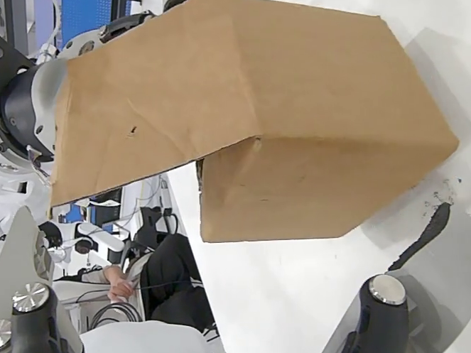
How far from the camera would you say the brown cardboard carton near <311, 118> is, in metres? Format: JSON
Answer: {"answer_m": 0.112}
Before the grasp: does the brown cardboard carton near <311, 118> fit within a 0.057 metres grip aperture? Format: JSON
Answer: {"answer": false}
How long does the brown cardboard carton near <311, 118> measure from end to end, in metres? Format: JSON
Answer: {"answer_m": 0.156}
